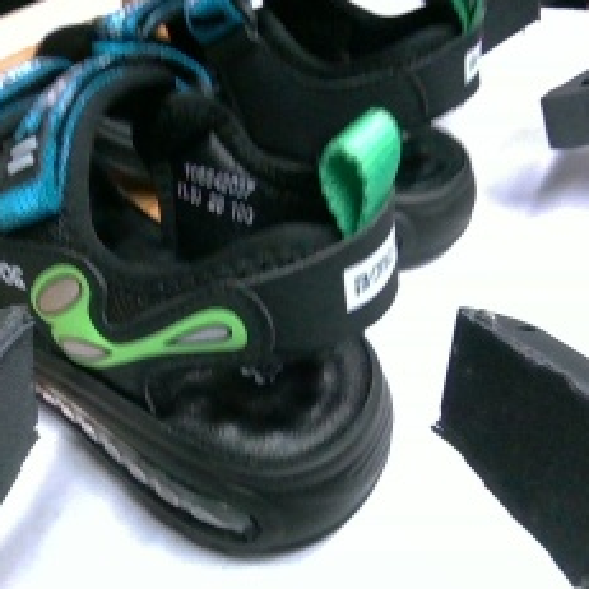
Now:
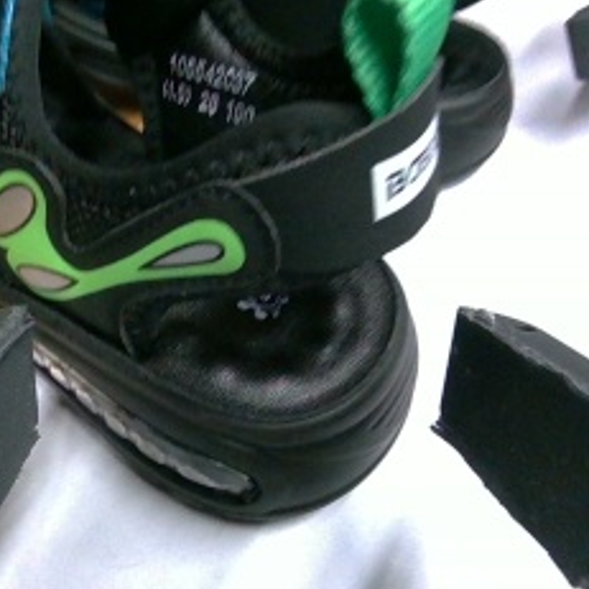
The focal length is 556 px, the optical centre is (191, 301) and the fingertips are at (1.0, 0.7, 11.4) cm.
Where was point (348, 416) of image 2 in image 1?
[333, 465]
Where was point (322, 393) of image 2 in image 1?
[311, 446]
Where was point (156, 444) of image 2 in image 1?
[173, 489]
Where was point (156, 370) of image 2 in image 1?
[174, 426]
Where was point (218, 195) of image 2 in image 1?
[227, 291]
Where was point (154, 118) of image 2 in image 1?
[169, 211]
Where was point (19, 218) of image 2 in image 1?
[65, 301]
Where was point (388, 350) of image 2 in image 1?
[365, 410]
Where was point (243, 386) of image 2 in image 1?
[245, 439]
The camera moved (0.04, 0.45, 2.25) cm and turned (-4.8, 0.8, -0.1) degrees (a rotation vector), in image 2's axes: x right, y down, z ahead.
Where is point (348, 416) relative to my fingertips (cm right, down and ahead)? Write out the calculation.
Match in image 1: (333, 465)
Lens distortion: small
Corrected for the turn = (333, 465) rotated by (4.8, -0.8, 0.1) degrees = (322, 415)
Disparity in x = 322 - 348 = -26 px
Pixels from centre = 322 - 191 = 131 px
Depth = (focal length * move right - pixels from centre * move ahead) / disparity = (556 * 0.04 - 131 * 2.25) / (-26) = (22.24 - 294.75) / (-26) = -272.51 / (-26) = 10.5 cm
Right of the camera = (x - centre x) * depth / focal length = (348 - 191) * 10.5 / 556 = 3.0 cm
Down from the camera = (y - centre y) * depth / focal length = (416 - 301) * 10.5 / 556 = 2.2 cm
From the fingertips = (right, down, depth) - fingertips = (3.0, 2.2, 10.5) - (1.0, 0.7, 11.4) = (2.0, 1.5, -0.9) cm
Between the fingers? maybe
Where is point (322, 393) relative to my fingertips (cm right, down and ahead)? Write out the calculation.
Match in image 1: (311, 446)
Lens distortion: small
Corrected for the turn = (311, 446) rotated by (4.8, -0.8, 0.1) degrees = (301, 397)
Disparity in x = 301 - 322 = -21 px
Pixels from centre = 301 - 191 = 110 px
Depth = (focal length * move right - pixels from centre * move ahead) / disparity = (556 * 0.04 - 110 * 2.25) / (-21) = (22.24 - 247.5) / (-21) = -225.26 / (-21) = 10.7 cm
Right of the camera = (x - centre x) * depth / focal length = (322 - 191) * 10.7 / 556 = 2.5 cm
Down from the camera = (y - centre y) * depth / focal length = (393 - 301) * 10.7 / 556 = 1.8 cm
From the fingertips = (right, down, depth) - fingertips = (2.5, 1.8, 10.7) - (1.0, 0.7, 11.4) = (1.5, 1.1, -0.7) cm
Between the fingers? yes
